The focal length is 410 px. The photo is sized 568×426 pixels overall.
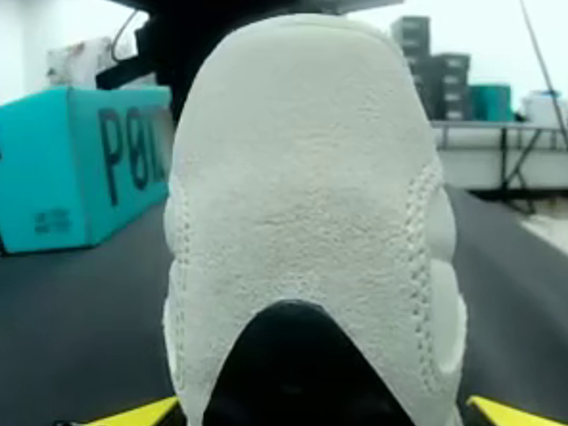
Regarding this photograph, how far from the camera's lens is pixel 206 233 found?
8.0cm

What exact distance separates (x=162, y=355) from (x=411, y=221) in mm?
152

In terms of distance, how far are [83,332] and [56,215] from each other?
0.651 ft

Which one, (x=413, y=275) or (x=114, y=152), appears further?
(x=114, y=152)

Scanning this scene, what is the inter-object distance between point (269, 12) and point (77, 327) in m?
0.200

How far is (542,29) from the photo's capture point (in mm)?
2677

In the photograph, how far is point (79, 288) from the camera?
0.896ft

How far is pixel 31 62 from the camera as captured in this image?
3081 millimetres

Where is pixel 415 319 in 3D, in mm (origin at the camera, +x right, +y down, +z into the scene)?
(25, 20, 72)

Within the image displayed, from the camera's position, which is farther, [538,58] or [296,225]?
[538,58]

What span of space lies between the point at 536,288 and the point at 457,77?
2780 millimetres

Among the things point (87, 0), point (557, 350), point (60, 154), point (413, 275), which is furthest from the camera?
point (87, 0)

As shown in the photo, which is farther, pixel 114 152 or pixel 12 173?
pixel 114 152

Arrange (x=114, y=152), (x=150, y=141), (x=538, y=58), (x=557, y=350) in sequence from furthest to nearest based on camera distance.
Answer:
1. (x=538, y=58)
2. (x=150, y=141)
3. (x=114, y=152)
4. (x=557, y=350)

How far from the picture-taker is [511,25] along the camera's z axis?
8.836 ft

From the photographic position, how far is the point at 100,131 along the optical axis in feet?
1.274

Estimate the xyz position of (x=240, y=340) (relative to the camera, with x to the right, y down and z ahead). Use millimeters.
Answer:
(-8, 24, 73)

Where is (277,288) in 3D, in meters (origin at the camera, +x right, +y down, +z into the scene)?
(-0.001, 0.014, 0.074)

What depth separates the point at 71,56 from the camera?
307.0 cm

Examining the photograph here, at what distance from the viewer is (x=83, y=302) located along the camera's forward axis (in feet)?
0.818

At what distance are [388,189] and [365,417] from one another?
4.3 centimetres

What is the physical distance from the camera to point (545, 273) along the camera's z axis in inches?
8.70

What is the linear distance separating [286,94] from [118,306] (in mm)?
210
